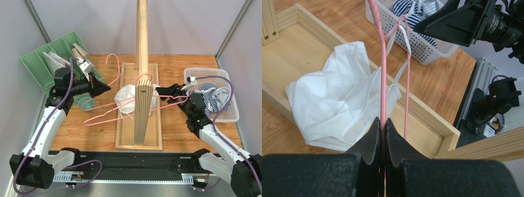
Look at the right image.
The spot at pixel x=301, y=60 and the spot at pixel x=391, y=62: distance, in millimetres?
Estimated: 271 millimetres.

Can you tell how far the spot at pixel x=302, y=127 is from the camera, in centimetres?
32.0 centimetres or so.

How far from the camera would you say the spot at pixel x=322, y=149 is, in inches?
It's roughly 14.8 inches from the lens.

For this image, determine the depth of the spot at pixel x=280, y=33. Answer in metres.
That's 0.456 metres.

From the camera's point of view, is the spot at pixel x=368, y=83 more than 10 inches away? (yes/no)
yes

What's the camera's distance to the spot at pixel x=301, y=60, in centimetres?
The spot at pixel x=301, y=60 sits about 44.6 centimetres away.

